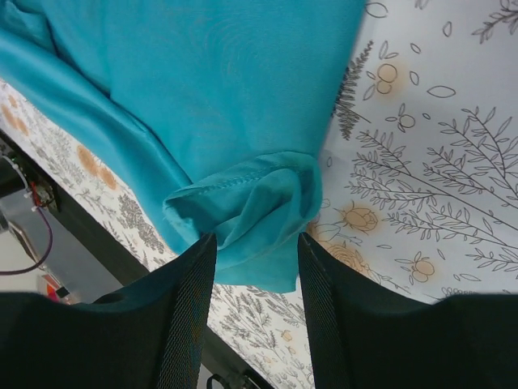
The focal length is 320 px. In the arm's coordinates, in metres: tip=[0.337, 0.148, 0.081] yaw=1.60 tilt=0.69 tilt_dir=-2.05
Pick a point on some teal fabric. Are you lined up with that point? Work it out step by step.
Teal fabric: at (202, 99)
Spot straight below the gripper: (300, 200)
Error right in the picture ≈ -0.089 m
Error up in the picture ≈ 0.039 m
Picture right, in the arm's axes = (cos(yaw), sin(yaw)) = (cos(1.60), sin(1.60)) = (-0.029, 1.000)
Picture up, in the arm's axes = (-sin(yaw), cos(yaw)) = (-1.000, -0.029)
Move = error right · picture right + error up · picture up = -0.089 · (-0.029, 1.000) + 0.039 · (-1.000, -0.029) = (-0.036, -0.090) m
New position = tip + move = (0.337, 0.148) + (-0.036, -0.090) = (0.301, 0.058) m
Distance to move = √((-0.036)² + (-0.090)²) = 0.097 m
Lined up (within 0.02 m)? 0.097 ≥ 0.02, so no
